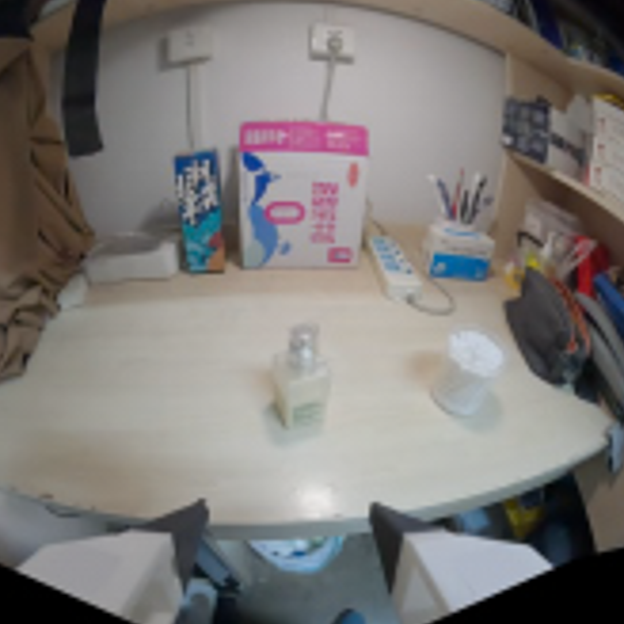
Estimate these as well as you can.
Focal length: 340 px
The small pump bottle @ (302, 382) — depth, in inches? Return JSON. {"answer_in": 12.0}
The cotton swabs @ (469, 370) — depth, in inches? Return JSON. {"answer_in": 12.9}
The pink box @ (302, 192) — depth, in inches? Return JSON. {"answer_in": 21.7}
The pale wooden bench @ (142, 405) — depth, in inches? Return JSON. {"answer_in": 13.7}
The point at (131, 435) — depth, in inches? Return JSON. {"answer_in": 12.2}
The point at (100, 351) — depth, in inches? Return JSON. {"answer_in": 16.5}
